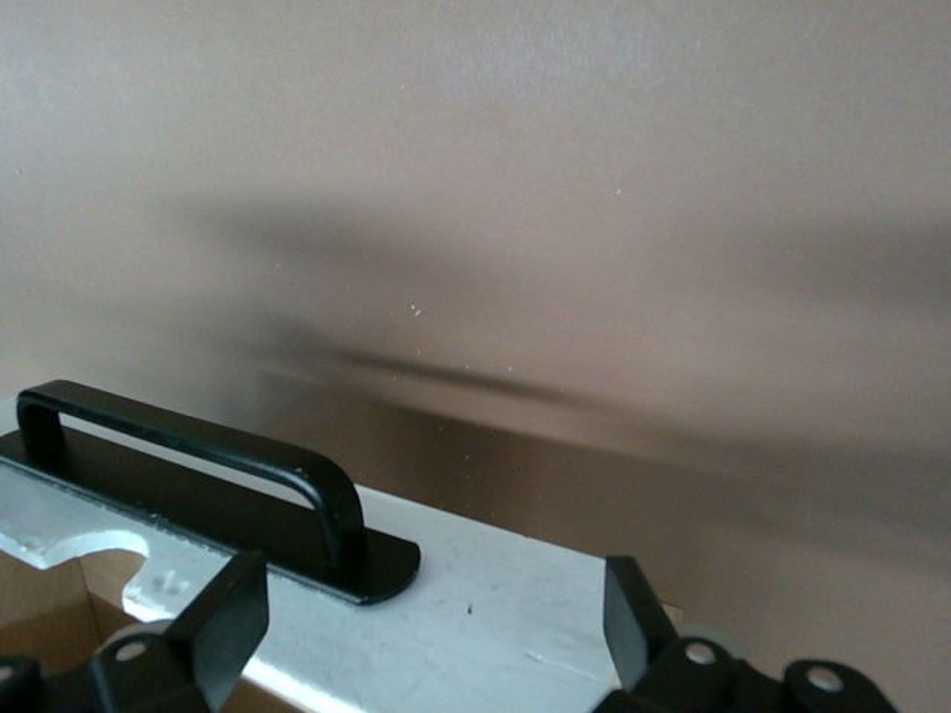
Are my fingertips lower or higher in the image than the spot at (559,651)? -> Higher.
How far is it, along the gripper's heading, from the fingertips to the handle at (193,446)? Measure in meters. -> Approximately 0.04 m.
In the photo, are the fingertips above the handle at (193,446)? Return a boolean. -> False.
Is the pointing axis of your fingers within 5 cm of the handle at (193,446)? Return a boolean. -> False
